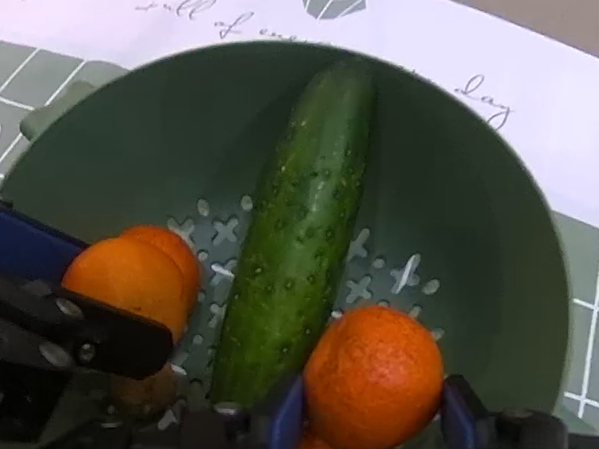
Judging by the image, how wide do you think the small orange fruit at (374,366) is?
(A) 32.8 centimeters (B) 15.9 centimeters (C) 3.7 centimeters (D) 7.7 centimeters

C

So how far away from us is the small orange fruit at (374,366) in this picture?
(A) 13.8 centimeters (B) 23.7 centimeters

A

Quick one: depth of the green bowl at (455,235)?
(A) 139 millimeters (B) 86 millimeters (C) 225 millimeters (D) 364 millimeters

C

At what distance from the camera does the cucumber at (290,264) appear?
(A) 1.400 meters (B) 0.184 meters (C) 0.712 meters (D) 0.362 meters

B

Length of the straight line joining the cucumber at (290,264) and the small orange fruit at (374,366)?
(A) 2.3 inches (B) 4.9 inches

A

